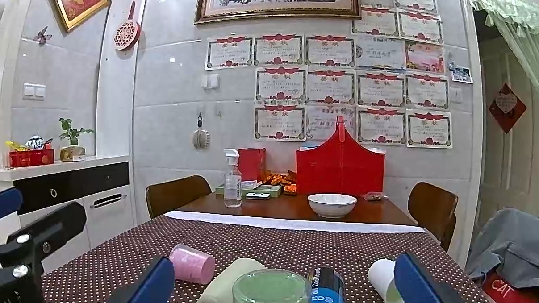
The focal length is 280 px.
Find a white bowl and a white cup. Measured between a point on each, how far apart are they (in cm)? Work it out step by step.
White bowl: at (331, 205), depth ~ 87.3 cm
White cup: at (385, 284), depth ~ 37.6 cm
Offset in the image plane ~ 7.5 cm
Depth offset = 87.3 - 37.6 = 49.7 cm
Straight-line distance = sqrt(offset in the image plane**2 + depth offset**2) = sqrt(7.5**2 + 49.7**2) = 50.3 cm
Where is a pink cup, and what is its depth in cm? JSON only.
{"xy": [194, 264], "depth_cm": 43.6}
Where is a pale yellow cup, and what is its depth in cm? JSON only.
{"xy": [223, 302], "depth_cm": 30.7}
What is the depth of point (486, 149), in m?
2.03
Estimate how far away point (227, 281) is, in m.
0.34
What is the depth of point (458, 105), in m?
1.31
